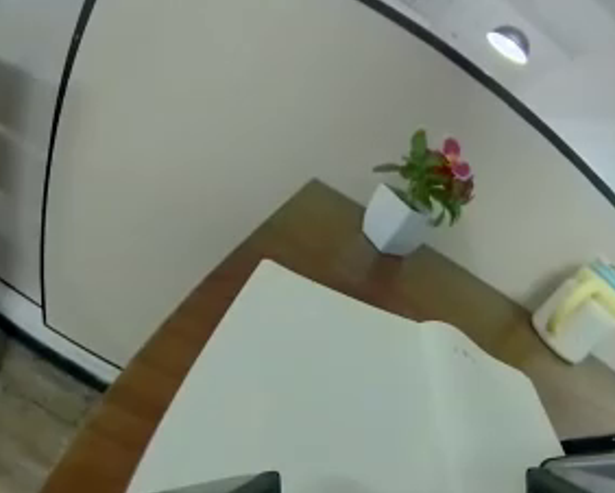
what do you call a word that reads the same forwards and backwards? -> it's called a palindrome.
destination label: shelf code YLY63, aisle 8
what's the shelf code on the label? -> shelf code YLY63
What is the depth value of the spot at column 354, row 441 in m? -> About 0.14 m.
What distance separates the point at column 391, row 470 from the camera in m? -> About 0.13 m.
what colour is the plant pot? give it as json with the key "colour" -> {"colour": "white"}
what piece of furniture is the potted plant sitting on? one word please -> desk
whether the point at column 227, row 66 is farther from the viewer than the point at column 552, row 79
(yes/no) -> No.
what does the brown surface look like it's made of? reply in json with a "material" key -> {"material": "wood"}
